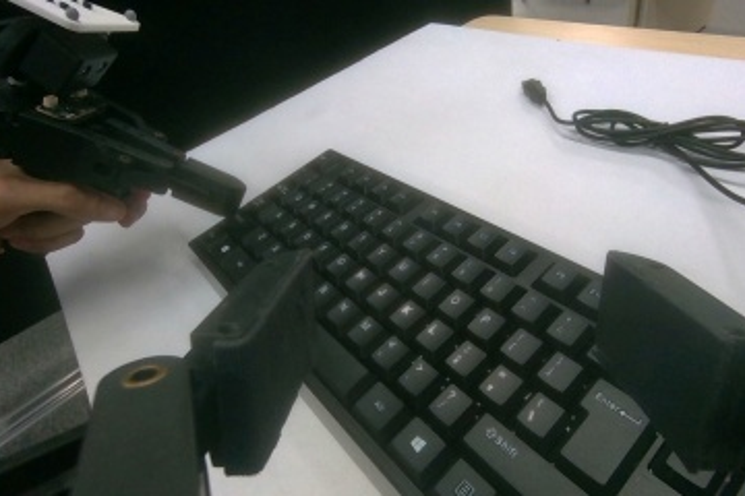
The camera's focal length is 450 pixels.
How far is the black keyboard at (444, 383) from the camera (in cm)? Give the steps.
Real size ≈ 12.6 cm
Edges: (365, 450), (582, 268)
Size in the image = √((582 − 365)² + (450 − 268)²) = 283 px
Depth = focal length × real size / size in the image = 450 × 12.6 / 283 = 20.0 cm
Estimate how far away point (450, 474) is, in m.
0.160
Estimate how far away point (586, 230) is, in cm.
25.9
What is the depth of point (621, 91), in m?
0.362
